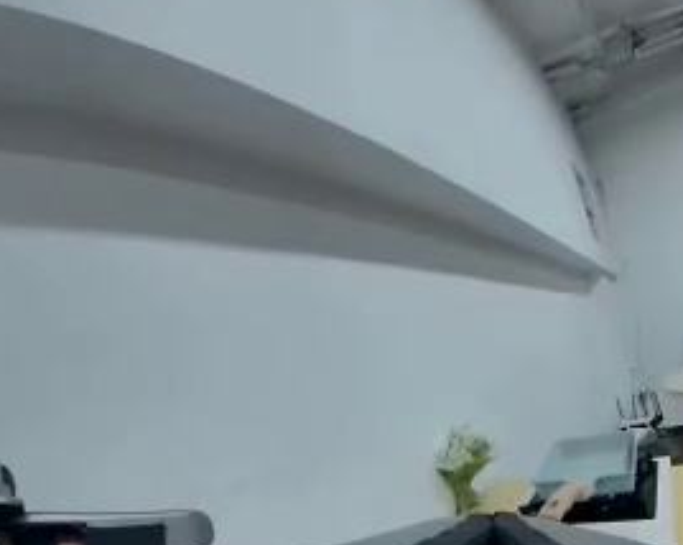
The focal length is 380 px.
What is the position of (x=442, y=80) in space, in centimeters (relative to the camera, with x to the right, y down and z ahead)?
(23.3, -51.0, 95.8)

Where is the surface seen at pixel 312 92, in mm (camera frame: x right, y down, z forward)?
(-53, -263, 578)

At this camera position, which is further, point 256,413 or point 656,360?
point 656,360

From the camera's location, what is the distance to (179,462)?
45.8cm

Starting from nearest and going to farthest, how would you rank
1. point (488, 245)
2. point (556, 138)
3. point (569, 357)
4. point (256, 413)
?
point (256, 413), point (488, 245), point (569, 357), point (556, 138)

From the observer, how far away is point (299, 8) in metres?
0.62

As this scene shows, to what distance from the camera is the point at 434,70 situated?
3.107ft

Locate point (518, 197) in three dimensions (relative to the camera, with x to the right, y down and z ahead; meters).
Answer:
(0.538, -0.253, 1.126)

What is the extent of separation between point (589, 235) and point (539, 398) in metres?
1.32

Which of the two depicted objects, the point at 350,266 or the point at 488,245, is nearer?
the point at 350,266

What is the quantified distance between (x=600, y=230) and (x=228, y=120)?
8.723 feet

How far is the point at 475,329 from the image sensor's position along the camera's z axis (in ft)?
3.34

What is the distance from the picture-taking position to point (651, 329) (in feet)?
7.56

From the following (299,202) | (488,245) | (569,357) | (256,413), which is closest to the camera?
(256,413)

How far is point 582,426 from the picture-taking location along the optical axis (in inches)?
55.80

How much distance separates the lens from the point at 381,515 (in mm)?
611

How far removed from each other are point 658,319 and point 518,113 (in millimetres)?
2131

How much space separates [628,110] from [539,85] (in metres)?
1.31

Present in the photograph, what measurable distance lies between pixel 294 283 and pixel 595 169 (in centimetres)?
320.5

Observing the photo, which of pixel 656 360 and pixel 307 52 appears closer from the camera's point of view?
pixel 307 52

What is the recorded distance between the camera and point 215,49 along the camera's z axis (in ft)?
1.56

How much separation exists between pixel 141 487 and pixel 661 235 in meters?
3.35

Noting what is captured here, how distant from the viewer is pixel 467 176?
875 millimetres
